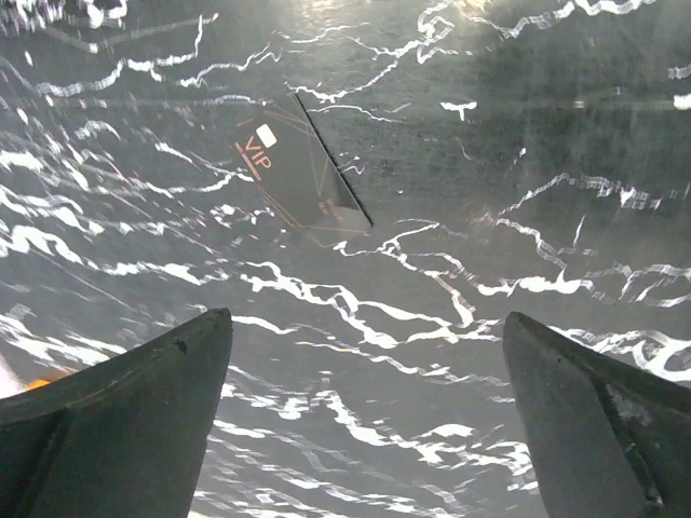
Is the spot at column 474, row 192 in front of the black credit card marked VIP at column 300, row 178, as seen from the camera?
Yes.
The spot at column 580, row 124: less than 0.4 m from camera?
Yes.
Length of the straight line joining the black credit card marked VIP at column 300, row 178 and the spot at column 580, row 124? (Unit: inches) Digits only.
5.8
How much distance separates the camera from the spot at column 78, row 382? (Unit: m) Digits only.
0.089
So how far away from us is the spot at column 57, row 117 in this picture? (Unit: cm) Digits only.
33.1
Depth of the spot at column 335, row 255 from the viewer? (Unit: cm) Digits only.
29.1
